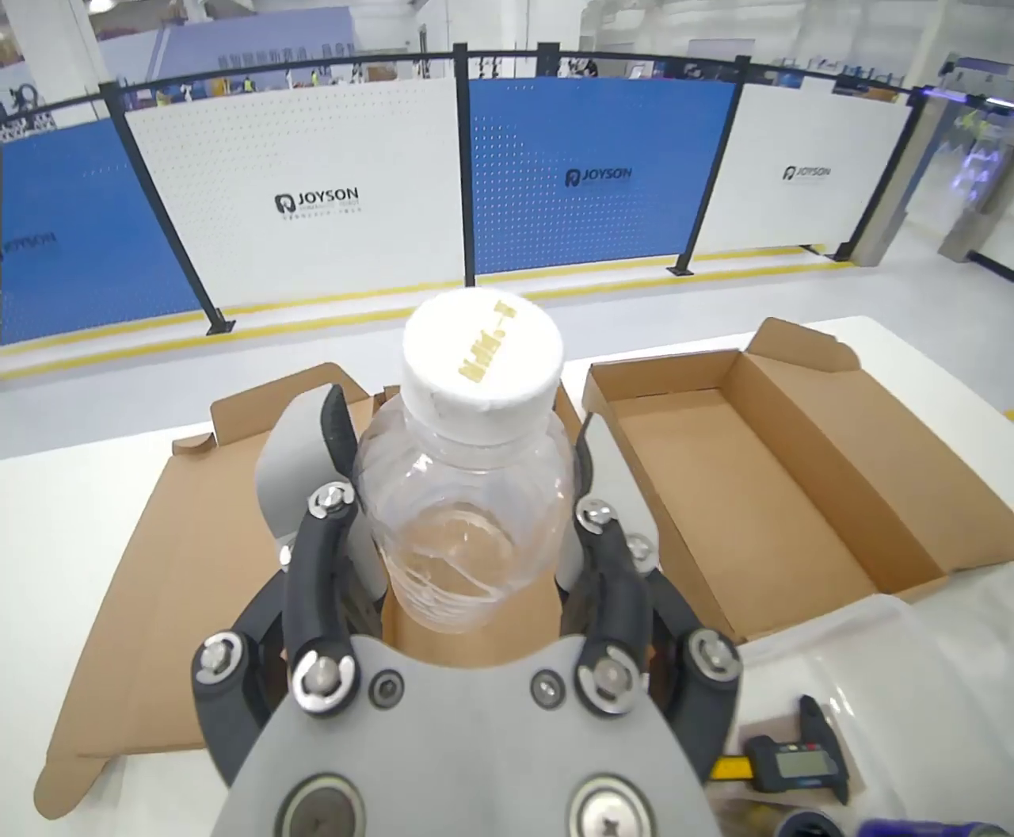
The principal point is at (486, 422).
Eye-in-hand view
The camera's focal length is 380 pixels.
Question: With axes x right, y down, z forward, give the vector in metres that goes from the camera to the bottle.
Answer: (-0.004, 0.013, 0.093)

